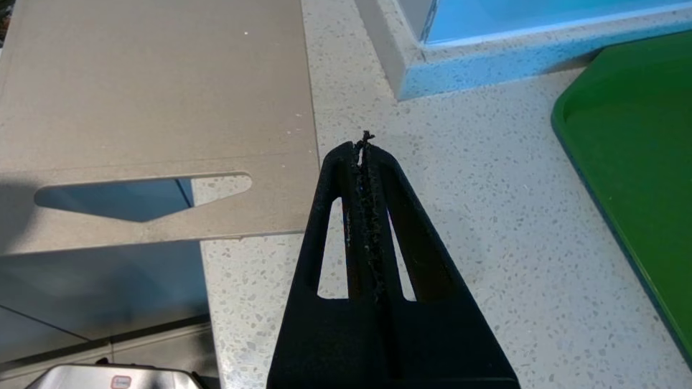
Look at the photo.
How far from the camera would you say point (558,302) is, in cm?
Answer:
About 30.9 cm
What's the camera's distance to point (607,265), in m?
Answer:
About 0.323 m
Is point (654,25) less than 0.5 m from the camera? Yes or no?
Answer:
Yes
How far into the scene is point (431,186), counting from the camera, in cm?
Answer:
About 33.5 cm
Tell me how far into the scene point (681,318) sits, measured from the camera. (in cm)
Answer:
About 31.0 cm
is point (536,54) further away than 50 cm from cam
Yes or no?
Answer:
No
